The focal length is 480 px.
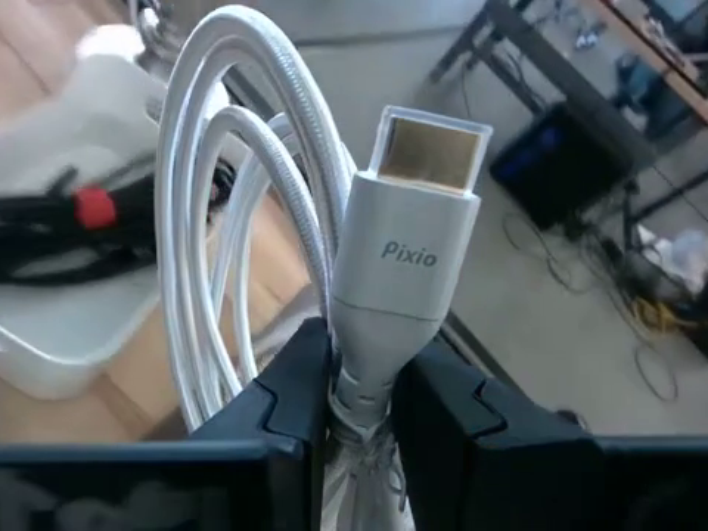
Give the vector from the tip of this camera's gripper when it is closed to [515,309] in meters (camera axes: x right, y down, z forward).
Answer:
(0.692, 0.170, 2.026)

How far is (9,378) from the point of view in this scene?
237mm

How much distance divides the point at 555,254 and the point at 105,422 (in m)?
2.61

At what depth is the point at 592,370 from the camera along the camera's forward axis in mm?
2182

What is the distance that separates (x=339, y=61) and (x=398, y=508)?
105.31 inches

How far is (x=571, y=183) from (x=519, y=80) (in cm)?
86.2

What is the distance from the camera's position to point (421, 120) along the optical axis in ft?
0.25

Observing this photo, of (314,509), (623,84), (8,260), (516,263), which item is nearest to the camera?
(314,509)

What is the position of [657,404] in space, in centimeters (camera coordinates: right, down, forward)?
(139.3, 64.3, 230.7)

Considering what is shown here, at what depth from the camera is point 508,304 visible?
212.3 centimetres

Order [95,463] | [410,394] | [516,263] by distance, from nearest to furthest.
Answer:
[95,463], [410,394], [516,263]

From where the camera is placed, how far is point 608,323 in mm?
2473

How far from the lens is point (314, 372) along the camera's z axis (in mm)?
80

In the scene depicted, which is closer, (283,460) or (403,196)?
(283,460)

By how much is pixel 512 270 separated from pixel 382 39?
5.383ft

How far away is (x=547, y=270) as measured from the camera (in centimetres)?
244.7

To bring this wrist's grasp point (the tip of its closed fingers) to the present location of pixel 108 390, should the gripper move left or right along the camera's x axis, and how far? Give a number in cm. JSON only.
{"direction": "left", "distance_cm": 14.7}

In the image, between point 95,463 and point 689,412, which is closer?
point 95,463

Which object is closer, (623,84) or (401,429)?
(401,429)

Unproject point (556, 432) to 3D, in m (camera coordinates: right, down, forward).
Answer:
(0.026, 0.021, 0.063)

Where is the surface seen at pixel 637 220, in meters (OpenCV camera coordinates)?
(1.675, -0.267, 2.952)

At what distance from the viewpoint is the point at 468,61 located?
3.27 metres

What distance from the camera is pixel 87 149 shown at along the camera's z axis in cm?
34.9

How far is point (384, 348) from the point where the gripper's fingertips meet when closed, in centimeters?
2.5

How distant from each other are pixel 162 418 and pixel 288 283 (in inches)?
5.71

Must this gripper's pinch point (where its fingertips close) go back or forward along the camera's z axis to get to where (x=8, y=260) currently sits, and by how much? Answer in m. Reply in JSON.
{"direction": "forward", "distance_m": 0.149}

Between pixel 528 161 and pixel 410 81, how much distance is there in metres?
0.82
